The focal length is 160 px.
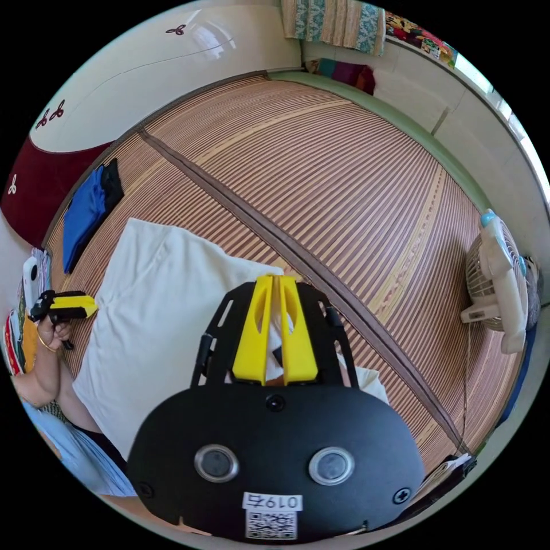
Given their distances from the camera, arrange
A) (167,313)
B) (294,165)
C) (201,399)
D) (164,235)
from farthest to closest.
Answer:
(294,165)
(164,235)
(167,313)
(201,399)

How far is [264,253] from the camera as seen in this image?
252 millimetres

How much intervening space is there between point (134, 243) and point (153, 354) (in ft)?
0.78

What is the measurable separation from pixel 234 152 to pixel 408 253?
458 millimetres

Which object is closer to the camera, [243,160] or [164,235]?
[164,235]

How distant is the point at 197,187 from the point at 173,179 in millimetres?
98

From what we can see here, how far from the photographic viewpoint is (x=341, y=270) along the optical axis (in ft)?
0.80

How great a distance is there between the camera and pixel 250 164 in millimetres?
304

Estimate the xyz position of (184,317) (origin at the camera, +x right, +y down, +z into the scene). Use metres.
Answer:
(-0.142, 0.055, 0.220)

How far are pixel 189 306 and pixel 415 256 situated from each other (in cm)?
42.8

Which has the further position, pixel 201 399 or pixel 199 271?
pixel 199 271

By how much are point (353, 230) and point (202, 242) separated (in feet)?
0.86

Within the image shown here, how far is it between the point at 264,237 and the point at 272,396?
24.0cm

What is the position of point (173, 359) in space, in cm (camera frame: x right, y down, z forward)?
(-16.5, 12.4, 20.7)

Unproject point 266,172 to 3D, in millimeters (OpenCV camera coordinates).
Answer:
(-23, -232, 298)

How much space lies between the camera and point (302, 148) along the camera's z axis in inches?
12.48

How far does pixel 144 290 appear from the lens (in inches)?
9.12

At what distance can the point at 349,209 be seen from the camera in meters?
0.27

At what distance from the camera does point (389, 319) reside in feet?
0.75

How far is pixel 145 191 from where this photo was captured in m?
0.31

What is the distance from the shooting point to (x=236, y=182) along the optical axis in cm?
29.4

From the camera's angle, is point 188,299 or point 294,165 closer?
point 188,299

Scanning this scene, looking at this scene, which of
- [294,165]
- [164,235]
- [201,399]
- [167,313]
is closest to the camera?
[201,399]
